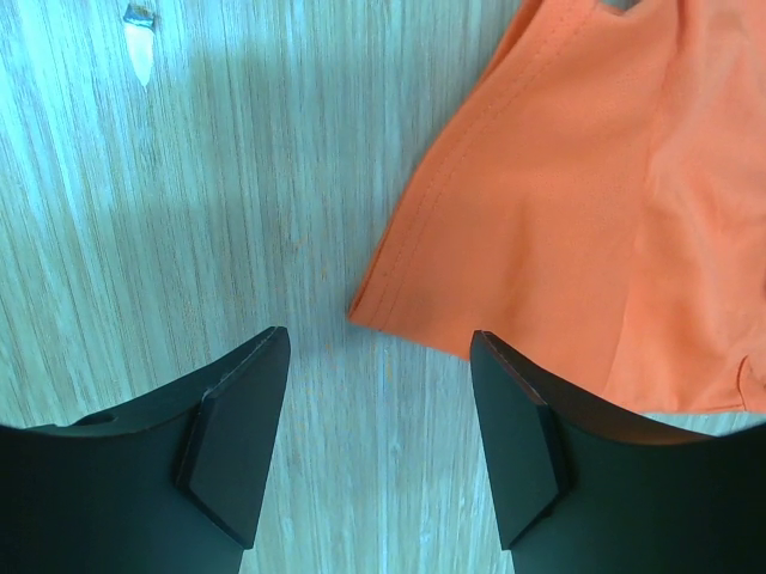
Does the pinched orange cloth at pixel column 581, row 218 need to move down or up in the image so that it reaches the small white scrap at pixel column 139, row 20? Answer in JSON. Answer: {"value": "up"}
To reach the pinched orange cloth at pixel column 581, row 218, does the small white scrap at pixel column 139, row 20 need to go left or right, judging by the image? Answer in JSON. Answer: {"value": "right"}
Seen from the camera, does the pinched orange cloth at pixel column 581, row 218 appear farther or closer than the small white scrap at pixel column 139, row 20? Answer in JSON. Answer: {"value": "farther"}
